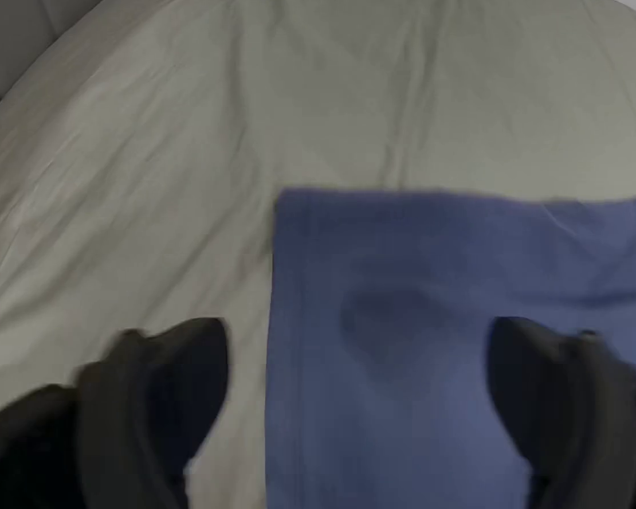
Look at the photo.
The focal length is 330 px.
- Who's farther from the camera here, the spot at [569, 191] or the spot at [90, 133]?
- The spot at [90, 133]
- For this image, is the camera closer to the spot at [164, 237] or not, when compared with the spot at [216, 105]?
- Yes
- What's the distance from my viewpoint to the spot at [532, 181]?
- 20.3 cm
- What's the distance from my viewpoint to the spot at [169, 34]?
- 29.3 cm
